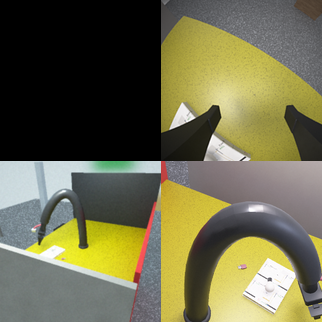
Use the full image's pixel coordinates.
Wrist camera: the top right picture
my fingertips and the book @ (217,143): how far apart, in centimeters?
around 11.4 centimeters
